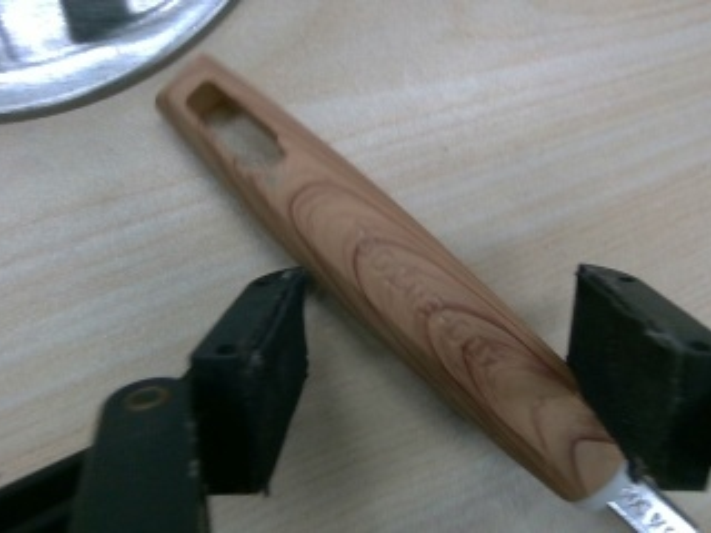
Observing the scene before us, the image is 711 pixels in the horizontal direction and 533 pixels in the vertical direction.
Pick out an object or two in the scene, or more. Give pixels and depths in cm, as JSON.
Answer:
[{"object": "whisk handle", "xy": [396, 276], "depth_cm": 9.6}]

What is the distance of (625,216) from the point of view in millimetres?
121

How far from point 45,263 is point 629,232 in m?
0.140

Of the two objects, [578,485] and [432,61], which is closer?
[578,485]

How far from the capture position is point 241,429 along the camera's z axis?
66 millimetres

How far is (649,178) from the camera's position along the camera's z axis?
12.2 cm

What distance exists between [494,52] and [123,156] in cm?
9.3

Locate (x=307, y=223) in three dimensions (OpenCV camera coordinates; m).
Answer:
(-0.010, -0.009, 0.101)

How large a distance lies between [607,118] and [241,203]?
9.7cm

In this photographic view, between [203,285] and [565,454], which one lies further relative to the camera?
[203,285]

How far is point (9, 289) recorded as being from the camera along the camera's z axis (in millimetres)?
110

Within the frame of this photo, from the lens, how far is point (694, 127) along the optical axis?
0.407 ft

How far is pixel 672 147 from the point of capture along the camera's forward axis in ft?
0.404

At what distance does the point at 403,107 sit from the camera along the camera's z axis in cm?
11.9

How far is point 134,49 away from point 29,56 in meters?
0.021

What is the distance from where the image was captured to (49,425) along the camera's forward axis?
4.28 inches

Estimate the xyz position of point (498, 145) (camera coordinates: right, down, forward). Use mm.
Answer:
(37, -31, 120)
